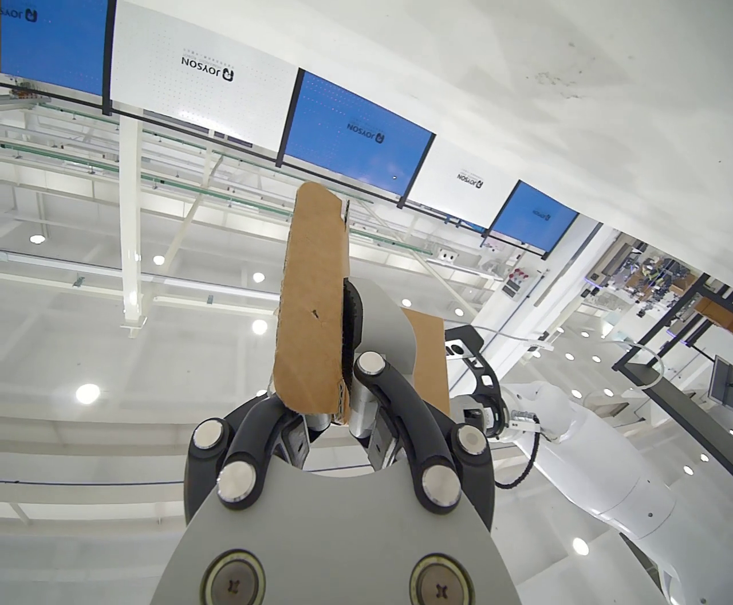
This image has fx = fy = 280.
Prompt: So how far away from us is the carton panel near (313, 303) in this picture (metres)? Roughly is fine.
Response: Roughly 0.09 metres

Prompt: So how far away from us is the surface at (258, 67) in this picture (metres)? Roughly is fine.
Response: Roughly 1.86 metres

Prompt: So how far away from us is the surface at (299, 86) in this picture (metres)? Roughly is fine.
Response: Roughly 1.95 metres

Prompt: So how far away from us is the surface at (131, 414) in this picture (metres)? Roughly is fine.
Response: Roughly 2.98 metres

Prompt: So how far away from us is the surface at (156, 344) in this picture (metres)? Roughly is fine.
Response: Roughly 3.47 metres

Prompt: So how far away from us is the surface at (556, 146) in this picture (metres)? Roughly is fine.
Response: Roughly 0.22 metres

